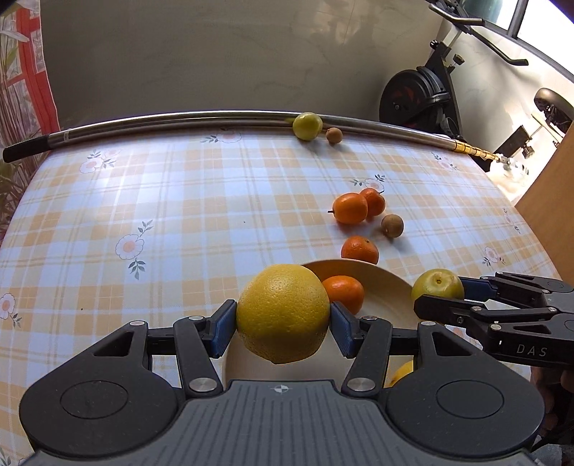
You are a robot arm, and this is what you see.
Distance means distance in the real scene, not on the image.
point (361, 133) ↔ point (240, 206) distance: 30.3cm
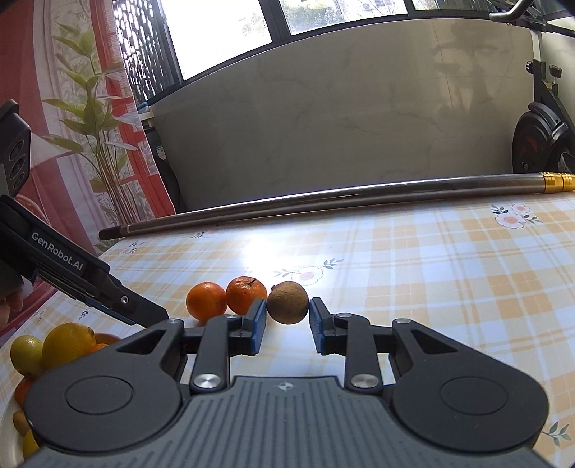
point (273, 22) ↔ point (323, 166) distance: 88.9cm
